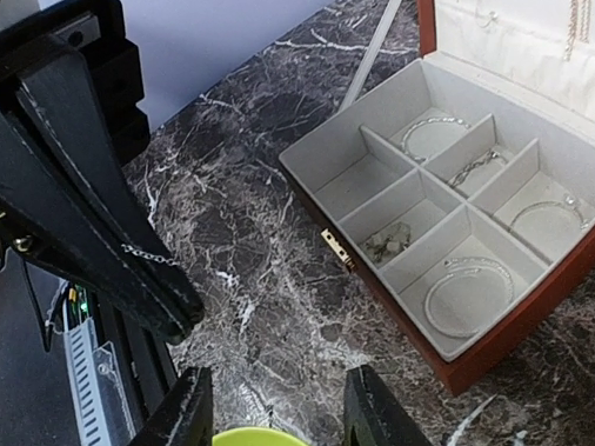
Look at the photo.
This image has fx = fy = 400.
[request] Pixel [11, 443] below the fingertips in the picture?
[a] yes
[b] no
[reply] [a]
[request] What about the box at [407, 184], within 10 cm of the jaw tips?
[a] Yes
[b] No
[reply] [b]
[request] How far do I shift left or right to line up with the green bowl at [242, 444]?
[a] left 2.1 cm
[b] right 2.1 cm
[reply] [a]
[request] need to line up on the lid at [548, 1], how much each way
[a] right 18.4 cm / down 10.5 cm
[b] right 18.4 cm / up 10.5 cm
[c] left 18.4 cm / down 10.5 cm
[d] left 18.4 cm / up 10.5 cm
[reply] [b]
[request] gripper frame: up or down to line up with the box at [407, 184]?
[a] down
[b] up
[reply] [a]
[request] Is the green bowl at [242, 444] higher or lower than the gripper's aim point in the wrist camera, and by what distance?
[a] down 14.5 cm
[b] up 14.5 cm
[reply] [a]
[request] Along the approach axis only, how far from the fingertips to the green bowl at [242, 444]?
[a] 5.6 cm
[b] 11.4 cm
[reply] [a]
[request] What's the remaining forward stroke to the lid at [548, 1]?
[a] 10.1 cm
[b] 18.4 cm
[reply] [b]
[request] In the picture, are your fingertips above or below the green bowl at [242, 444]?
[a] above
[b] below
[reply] [a]
